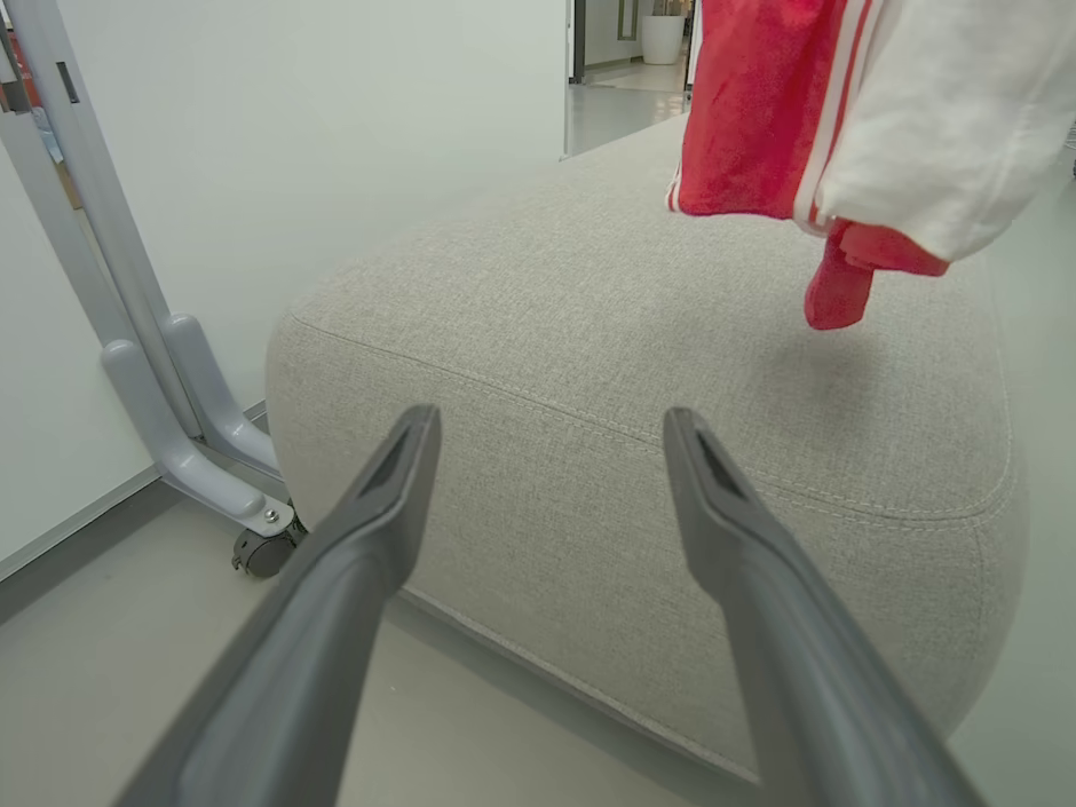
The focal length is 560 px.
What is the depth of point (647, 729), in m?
0.383
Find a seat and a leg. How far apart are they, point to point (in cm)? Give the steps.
Seat: pixel (662, 377), depth: about 32.2 cm
Leg: pixel (194, 458), depth: about 64.9 cm
Offset across the image: about 48.2 cm
Depth offset = 64.9 - 32.2 = 32.7 cm
Total distance = sqrt(offset across the image^2 + depth offset^2) = sqrt(48.2^2 + 32.7^2) = 58.2 cm
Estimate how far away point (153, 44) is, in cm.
53.2
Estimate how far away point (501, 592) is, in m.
0.384
